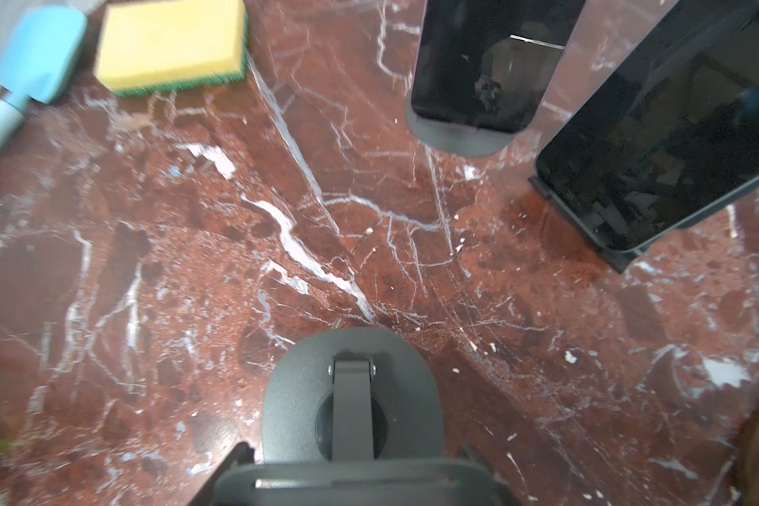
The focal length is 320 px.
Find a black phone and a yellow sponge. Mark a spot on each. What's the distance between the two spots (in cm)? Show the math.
Black phone: pixel (497, 29), depth ≈ 15.9 cm
Yellow sponge: pixel (171, 44), depth ≈ 25.6 cm
Offset across the image ≈ 22.1 cm
Depth offset = 25.6 − 15.9 = 9.7 cm
Distance = √(offset across the image² + depth offset²) = √(22.1² + 9.7²) = 24.1 cm
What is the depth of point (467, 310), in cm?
19.9
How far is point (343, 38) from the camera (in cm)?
26.8
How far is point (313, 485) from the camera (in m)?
0.063
